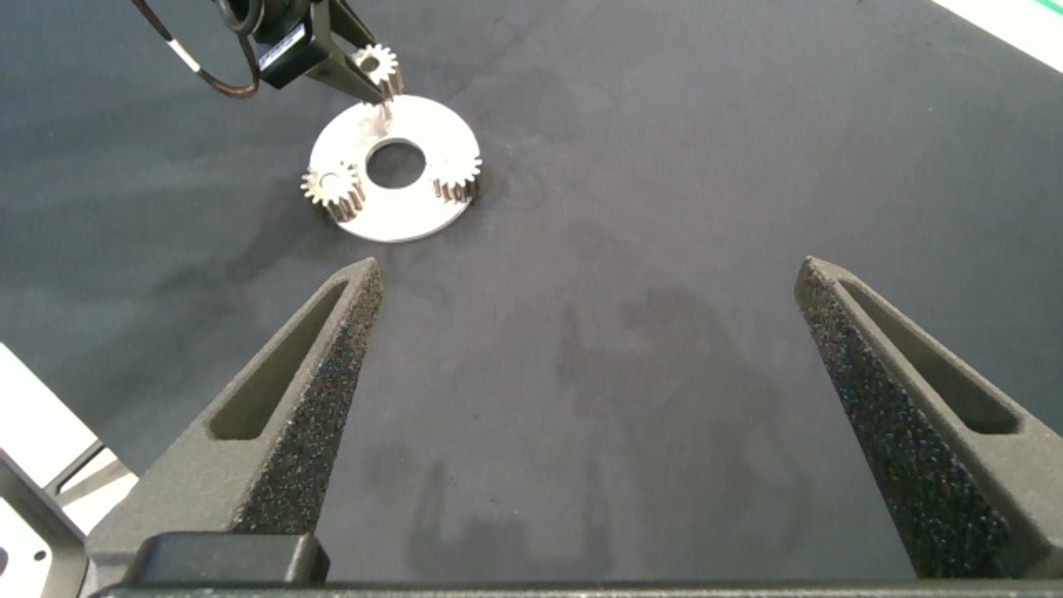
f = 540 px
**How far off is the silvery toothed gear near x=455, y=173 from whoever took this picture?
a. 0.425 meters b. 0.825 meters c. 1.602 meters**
a.

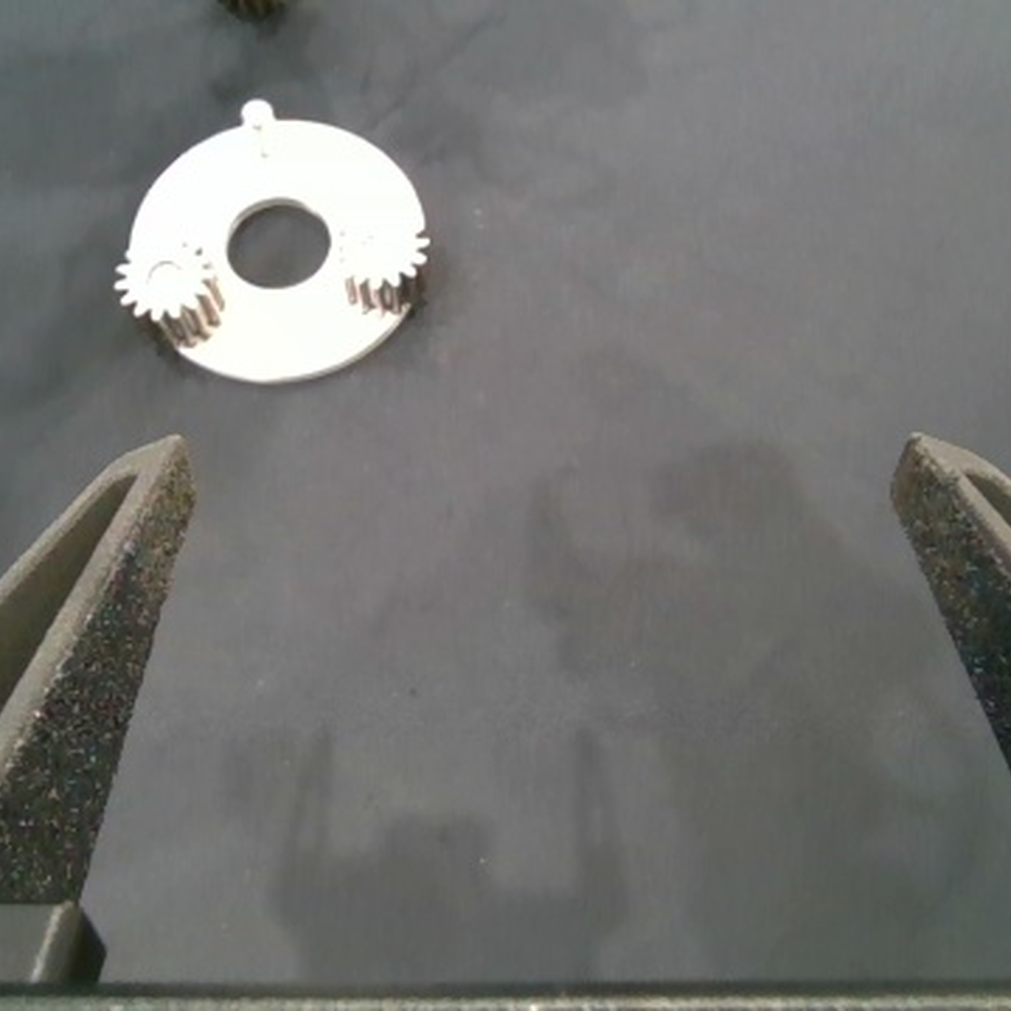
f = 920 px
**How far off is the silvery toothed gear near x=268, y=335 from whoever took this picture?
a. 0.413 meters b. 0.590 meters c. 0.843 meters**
a.

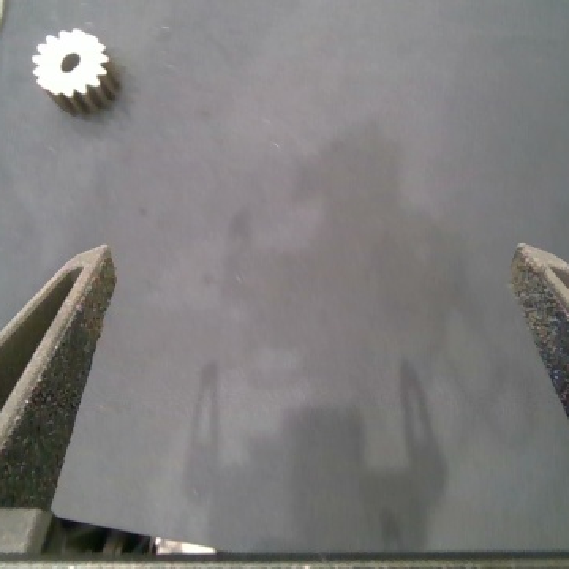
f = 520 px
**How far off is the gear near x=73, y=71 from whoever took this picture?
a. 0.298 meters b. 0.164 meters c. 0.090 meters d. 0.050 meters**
a.

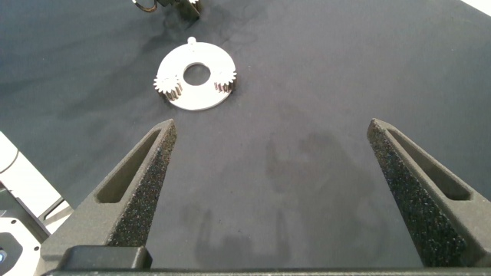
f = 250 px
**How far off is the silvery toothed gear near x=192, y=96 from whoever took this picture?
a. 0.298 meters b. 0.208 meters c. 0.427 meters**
c.

